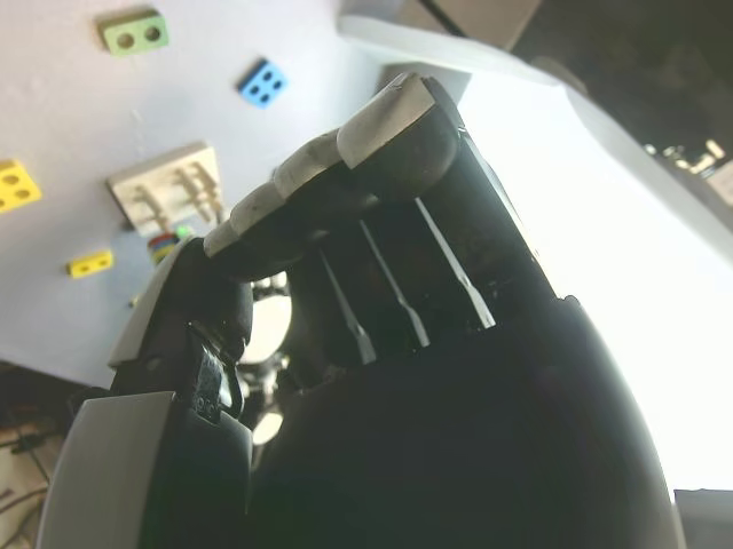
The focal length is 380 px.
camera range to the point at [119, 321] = 40.6 cm
